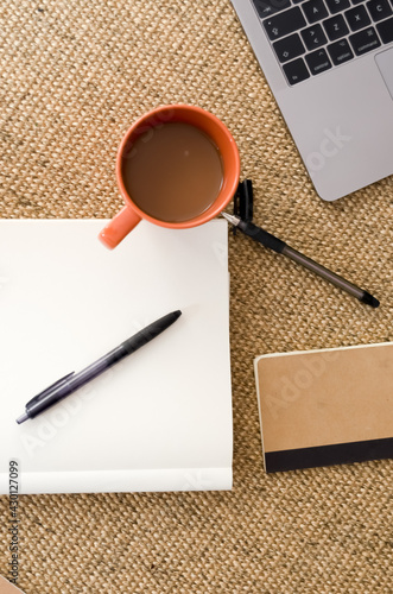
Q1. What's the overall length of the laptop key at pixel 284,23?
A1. 28 mm

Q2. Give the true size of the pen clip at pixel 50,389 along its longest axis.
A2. 41 mm

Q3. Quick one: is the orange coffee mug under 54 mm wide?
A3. No

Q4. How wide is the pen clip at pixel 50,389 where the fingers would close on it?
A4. 4 mm

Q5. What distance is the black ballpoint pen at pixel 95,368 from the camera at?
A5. 624 mm

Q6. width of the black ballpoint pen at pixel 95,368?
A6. 10 mm

